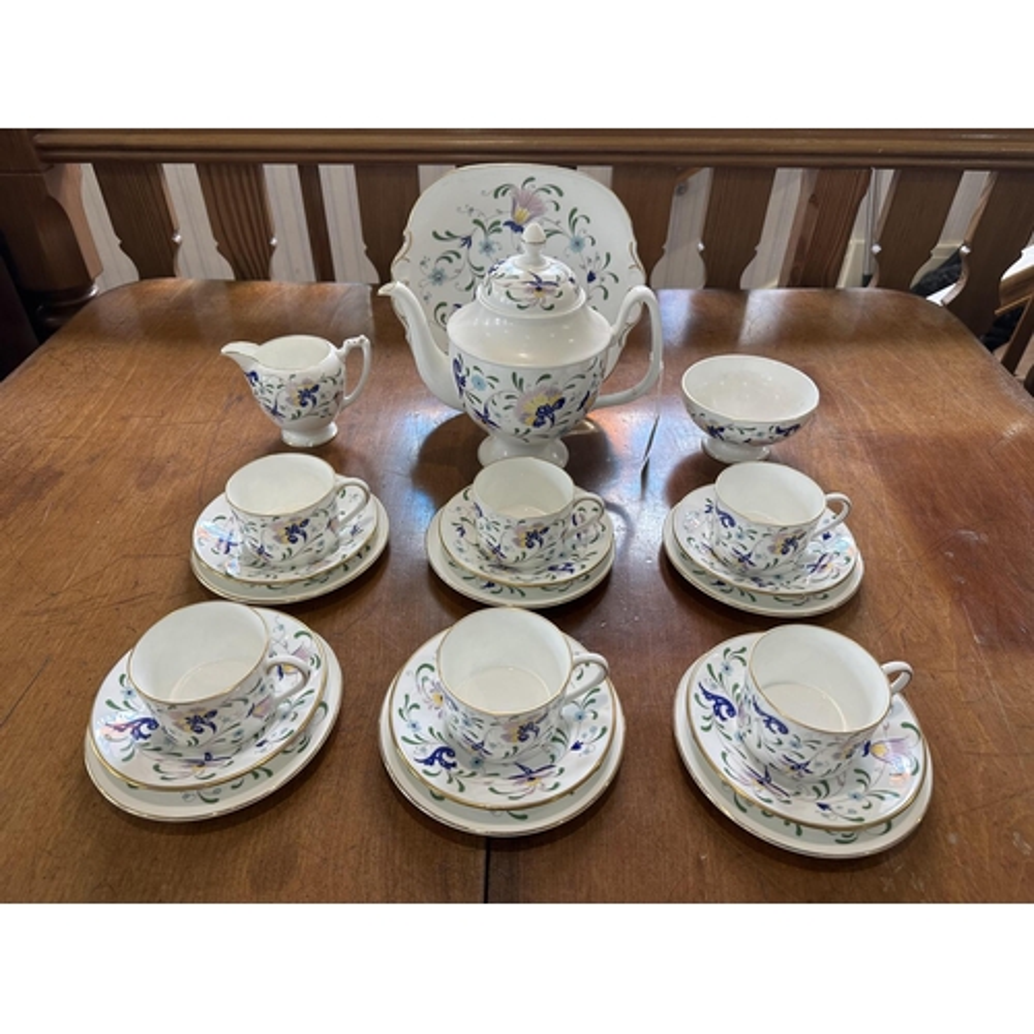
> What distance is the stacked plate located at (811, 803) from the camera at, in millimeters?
743 millimeters
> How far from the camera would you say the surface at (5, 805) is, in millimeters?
754 millimeters
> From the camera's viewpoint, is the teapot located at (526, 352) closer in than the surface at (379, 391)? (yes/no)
Yes
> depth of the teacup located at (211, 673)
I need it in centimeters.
80.5 centimeters
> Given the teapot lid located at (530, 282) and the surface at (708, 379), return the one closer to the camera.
The teapot lid located at (530, 282)
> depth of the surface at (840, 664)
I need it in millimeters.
792 millimeters
